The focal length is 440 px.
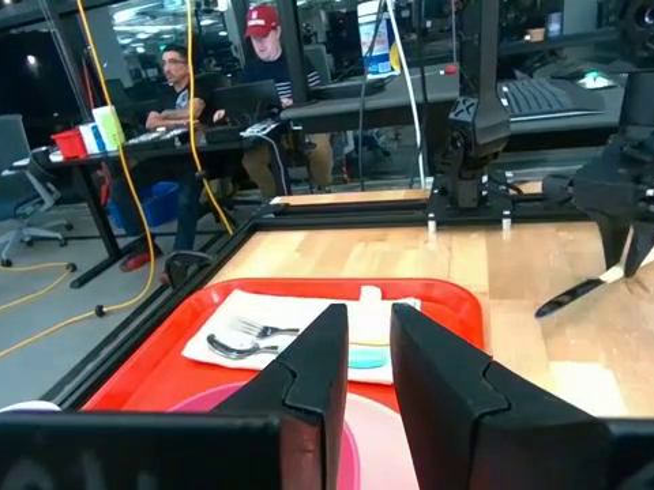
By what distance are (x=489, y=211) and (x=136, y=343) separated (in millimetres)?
517

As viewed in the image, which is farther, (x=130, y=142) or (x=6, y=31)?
(x=6, y=31)

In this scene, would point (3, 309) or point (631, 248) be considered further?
point (3, 309)

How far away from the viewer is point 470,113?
23.95 inches

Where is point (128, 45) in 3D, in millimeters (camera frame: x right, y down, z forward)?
(-1566, -1575, 3432)

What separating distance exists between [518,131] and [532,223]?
335mm

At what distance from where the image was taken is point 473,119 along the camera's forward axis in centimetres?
60.2

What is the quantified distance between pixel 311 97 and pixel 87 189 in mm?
2217

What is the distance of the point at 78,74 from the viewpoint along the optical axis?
134.15 inches

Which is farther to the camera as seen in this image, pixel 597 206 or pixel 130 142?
pixel 130 142

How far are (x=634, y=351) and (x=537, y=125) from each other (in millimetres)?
623

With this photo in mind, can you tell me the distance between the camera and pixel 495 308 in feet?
1.574

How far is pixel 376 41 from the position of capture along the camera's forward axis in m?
1.239

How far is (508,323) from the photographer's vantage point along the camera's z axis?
0.455 meters

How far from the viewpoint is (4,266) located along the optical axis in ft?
10.435

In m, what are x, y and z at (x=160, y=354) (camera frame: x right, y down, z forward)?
(-0.185, 0.121, 0.481)

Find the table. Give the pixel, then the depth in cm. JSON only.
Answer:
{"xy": [220, 135], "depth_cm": 201.9}

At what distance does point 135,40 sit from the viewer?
3.417 meters
